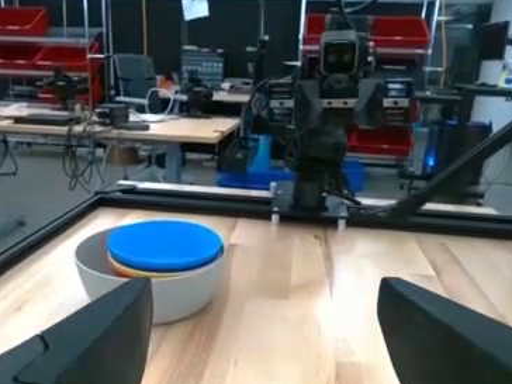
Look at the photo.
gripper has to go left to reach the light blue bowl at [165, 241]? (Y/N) Y
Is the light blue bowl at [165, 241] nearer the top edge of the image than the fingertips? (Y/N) Y
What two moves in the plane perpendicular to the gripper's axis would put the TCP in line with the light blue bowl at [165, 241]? 3.1 inches left and 5.3 inches down
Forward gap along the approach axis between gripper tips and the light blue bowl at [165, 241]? 14.4 inches
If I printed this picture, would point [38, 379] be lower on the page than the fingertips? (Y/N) Y
